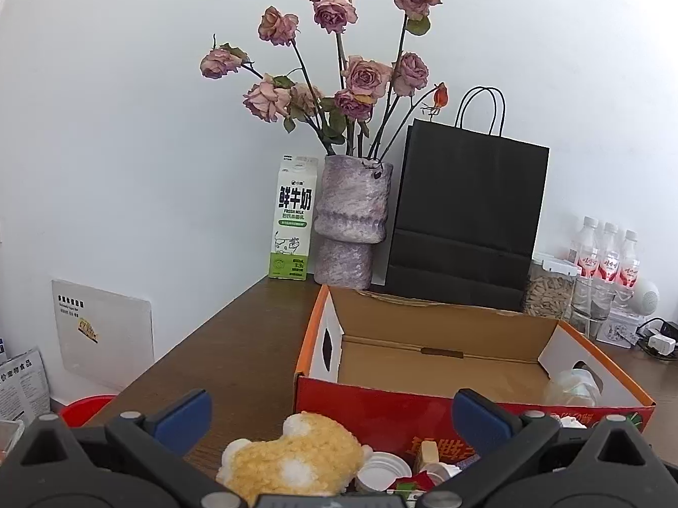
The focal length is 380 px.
If the milk carton at (295, 194) stays put, which way does the red bucket at (81, 411) go to reach it, right or left?
Answer:
right
Along the camera's axes, how far is it from the black paper bag at (471, 189) to the box at (381, 365) in each of left/right, up/down and forward/back?
Answer:
left 7.3 inches, down 10.5 inches, back 6.8 inches
If someone dragged the red bucket at (81, 411) to the black paper bag at (471, 189), would that drag bring the object closer to the camera or farther from it?
Answer:
closer
Does the milk carton at (295, 194) measure under 5.5 inches across? Reply YES or NO.
Answer:
YES
Which vertical direction in the image is the milk carton at (295, 194) from the box at (381, 365)? Answer up or down.
Answer:
up
